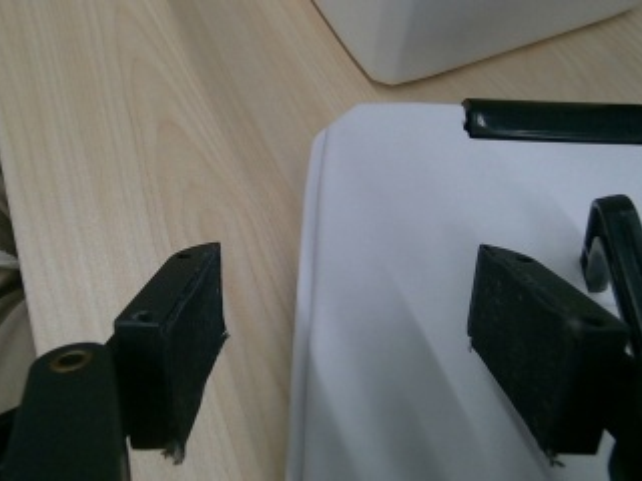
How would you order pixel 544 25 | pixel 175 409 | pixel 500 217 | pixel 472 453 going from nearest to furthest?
pixel 175 409 < pixel 472 453 < pixel 500 217 < pixel 544 25

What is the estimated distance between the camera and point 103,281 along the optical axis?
0.159 meters

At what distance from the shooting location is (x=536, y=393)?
0.077m

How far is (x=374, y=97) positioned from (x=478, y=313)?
132 millimetres

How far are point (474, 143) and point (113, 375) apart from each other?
0.138 m

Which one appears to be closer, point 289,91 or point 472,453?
point 472,453

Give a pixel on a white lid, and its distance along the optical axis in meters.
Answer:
(440,219), 0.143 meters

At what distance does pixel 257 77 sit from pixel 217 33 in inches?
1.45

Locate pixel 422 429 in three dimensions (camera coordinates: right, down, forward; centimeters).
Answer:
(2.7, 5.0, 11.6)

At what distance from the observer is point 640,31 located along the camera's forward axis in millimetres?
227

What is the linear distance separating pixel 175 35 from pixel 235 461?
0.642 ft

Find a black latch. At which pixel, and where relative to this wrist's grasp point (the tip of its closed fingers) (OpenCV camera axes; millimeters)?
(560, 121), offset (81, -49, 46)

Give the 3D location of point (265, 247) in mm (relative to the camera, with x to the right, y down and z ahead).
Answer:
(-21, 3, 167)

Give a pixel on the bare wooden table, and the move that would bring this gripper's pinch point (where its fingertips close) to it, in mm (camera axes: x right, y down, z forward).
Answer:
[141, 121], offset (-85, -60, 79)

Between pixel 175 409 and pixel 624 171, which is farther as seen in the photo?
pixel 624 171

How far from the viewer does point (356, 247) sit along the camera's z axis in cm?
13.9

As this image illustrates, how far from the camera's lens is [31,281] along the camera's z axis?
157mm

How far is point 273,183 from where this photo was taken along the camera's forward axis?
0.180m

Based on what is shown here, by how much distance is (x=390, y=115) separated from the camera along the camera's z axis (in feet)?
0.529

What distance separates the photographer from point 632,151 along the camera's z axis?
15.7 cm
